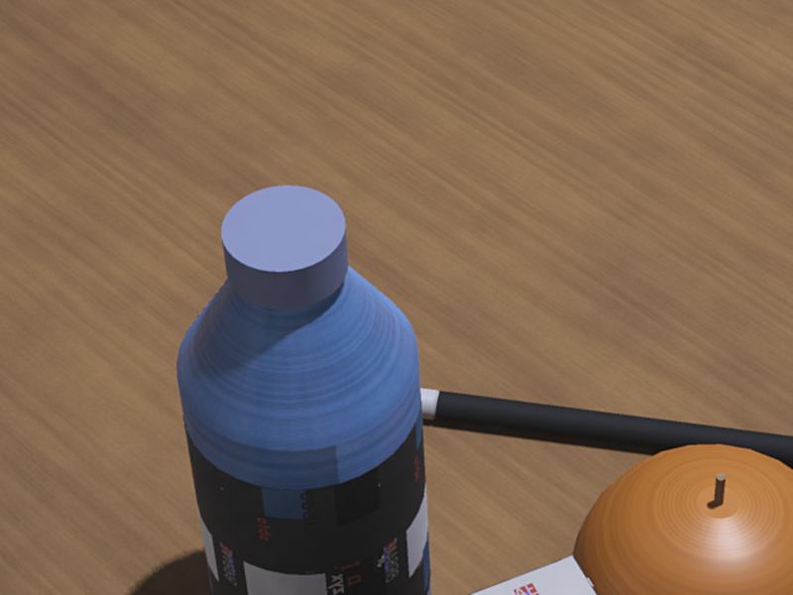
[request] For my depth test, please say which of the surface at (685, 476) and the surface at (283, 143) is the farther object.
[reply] The surface at (283, 143)
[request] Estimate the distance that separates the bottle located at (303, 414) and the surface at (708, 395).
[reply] 19.2 cm
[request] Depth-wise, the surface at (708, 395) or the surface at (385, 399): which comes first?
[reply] The surface at (385, 399)
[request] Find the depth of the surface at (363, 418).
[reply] 57.1 cm
